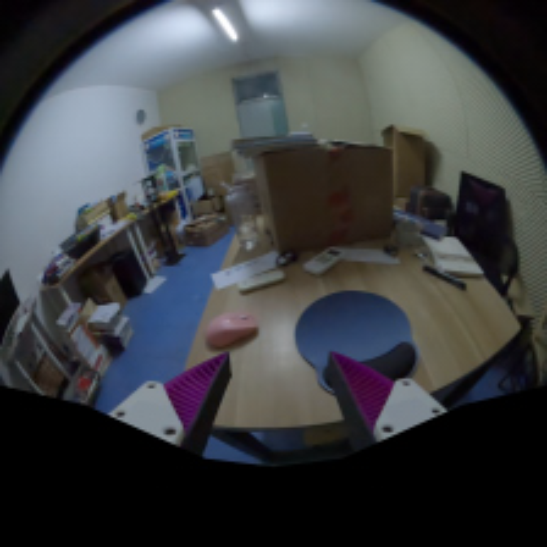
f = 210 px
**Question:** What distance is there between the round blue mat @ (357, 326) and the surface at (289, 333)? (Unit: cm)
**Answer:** about 13.1 cm

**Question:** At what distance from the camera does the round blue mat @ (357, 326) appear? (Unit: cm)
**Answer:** about 37.3 cm

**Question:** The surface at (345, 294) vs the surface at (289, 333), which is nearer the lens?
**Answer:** the surface at (289, 333)

